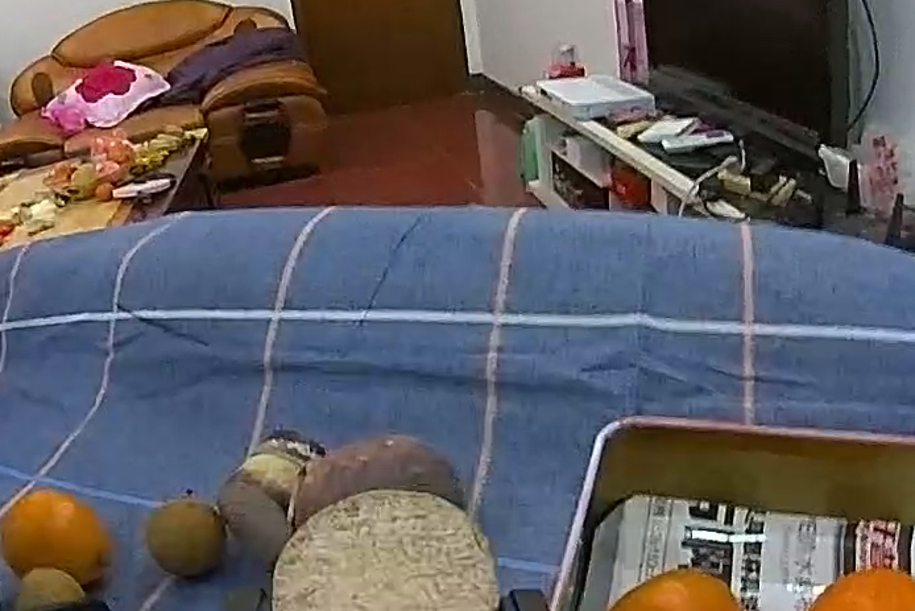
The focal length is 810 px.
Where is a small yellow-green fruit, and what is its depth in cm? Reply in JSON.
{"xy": [183, 532], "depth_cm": 25.2}
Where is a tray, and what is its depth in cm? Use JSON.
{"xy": [637, 461], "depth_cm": 22.4}
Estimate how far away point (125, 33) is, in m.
3.46
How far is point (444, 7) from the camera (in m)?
4.01
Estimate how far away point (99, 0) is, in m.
3.64
